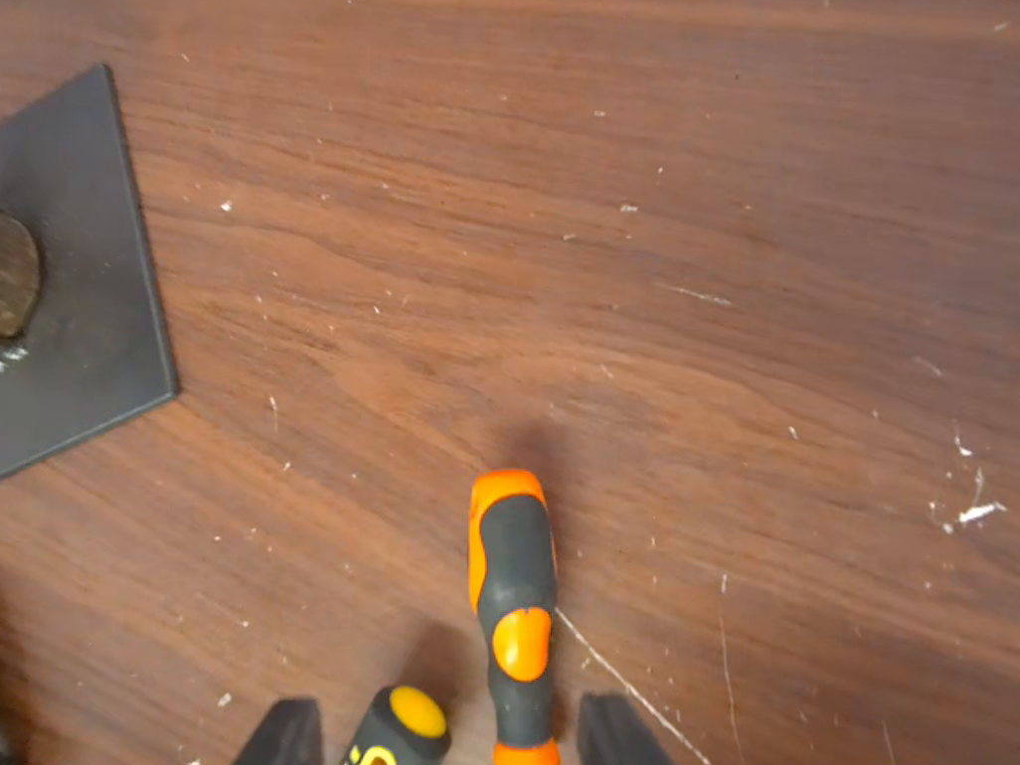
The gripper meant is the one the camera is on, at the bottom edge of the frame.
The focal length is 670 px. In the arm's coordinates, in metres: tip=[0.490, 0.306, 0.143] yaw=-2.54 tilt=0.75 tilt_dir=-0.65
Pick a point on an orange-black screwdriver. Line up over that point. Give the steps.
Orange-black screwdriver: at (515, 616)
Where the gripper would land: (537, 640)
Offset right in the image ~ -0.006 m
Offset up in the image ~ 0.005 m
Image right, in the arm's axes = (cos(yaw), sin(yaw)) = (cos(-2.54), sin(-2.54)) = (-0.824, -0.566)
Image up, in the arm's axes = (-sin(yaw), cos(yaw)) = (0.566, -0.824)
Move = offset right * image right + offset up * image up = -0.006 * (-0.824, -0.566) + 0.005 * (0.566, -0.824) = (0.008, -0.001) m
New position = tip + move = (0.490, 0.306) + (0.008, -0.001) = (0.498, 0.305) m
Length of the move = sqrt(0.008**2 + (-0.001)**2) = 0.008 m
Lined up before the move (within 0.02 m)? 0.008 < 0.02, so yes
